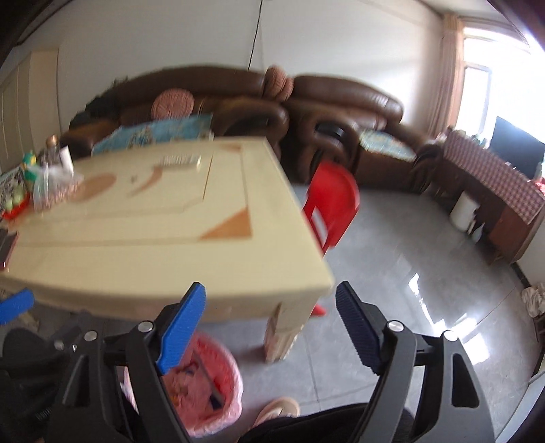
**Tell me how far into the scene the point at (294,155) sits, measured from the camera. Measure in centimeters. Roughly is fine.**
The camera is 146 centimeters from the point at (294,155).

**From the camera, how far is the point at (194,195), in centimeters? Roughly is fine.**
Roughly 48 centimeters.

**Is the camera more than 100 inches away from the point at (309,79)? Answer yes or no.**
No

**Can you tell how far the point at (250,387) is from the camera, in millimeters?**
Approximately 522 millimeters.

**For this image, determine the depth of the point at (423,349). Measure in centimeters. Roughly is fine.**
The camera is 6 centimeters from the point at (423,349).

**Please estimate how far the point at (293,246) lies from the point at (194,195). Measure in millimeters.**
Straight line: 275 millimeters.

